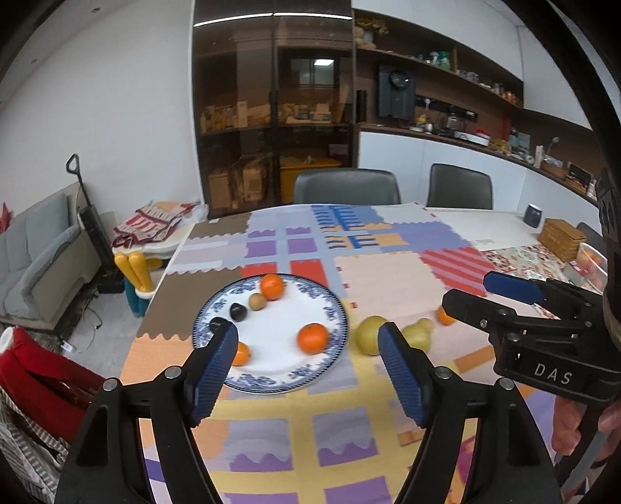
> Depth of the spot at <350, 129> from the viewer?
112.0 centimetres.
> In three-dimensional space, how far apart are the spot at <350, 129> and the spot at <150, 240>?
121.9 centimetres.
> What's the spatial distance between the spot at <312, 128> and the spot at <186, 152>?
82.8 centimetres.
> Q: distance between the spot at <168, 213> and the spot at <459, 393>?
154.8 centimetres.
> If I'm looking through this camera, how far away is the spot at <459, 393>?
6.1 centimetres.
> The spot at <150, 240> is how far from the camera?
105.8 centimetres.
